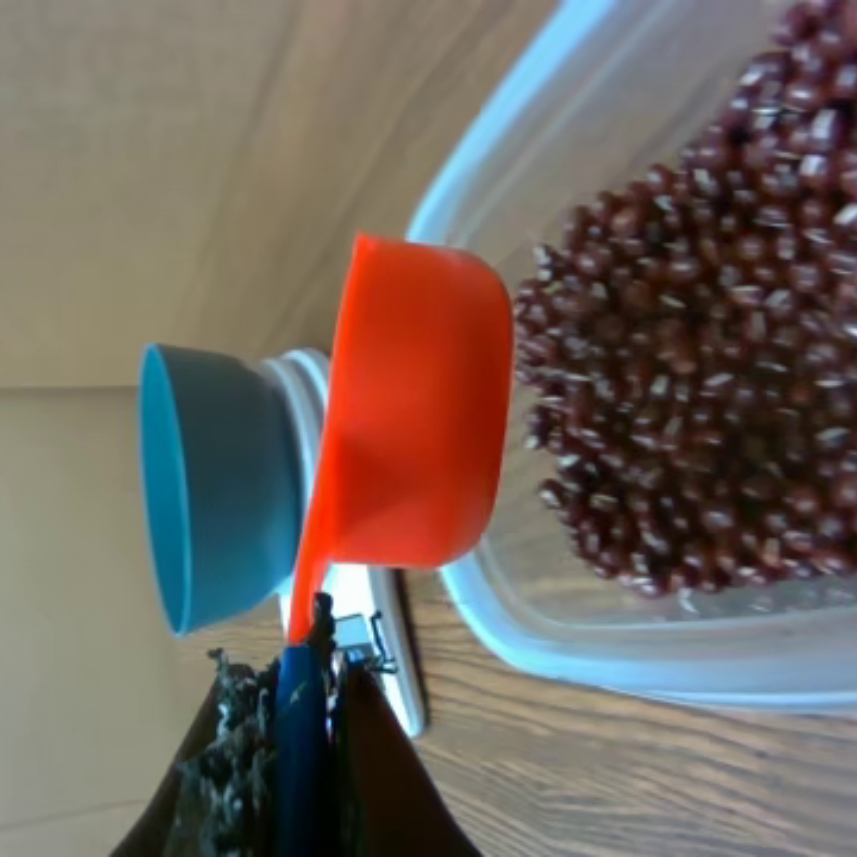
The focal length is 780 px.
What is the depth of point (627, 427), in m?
0.177
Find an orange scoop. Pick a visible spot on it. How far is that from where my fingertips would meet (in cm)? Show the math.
Where the fingertips would meet: pixel (320, 708), depth ~ 9.5 cm
Orange scoop: pixel (405, 489), depth ~ 12.2 cm
Ahead = object depth - fingertip depth = 12.2 - 9.5 = 2.7 cm
Right of the fingertips ~ 1.3 cm
Down from the fingertips ~ -2.5 cm
Total distance = sqrt(ahead**2 + right**2 + down**2) = sqrt(2.7**2 + 1.3**2 + (-2.5)**2) = 3.9 cm
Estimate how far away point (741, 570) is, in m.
0.151
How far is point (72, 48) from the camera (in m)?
0.504
